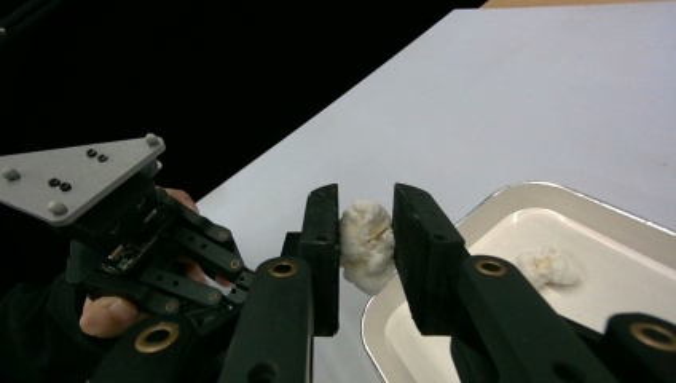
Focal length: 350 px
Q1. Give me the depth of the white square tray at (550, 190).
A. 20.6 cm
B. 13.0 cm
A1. A.

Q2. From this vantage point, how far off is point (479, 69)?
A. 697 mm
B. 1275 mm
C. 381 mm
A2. C.

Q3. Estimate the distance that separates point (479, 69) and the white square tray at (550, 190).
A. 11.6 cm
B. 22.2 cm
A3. B.

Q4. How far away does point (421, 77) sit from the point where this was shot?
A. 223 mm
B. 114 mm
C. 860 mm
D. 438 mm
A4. D.

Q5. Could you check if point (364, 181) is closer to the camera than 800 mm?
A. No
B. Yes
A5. B.

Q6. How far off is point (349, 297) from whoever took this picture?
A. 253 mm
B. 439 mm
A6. A.

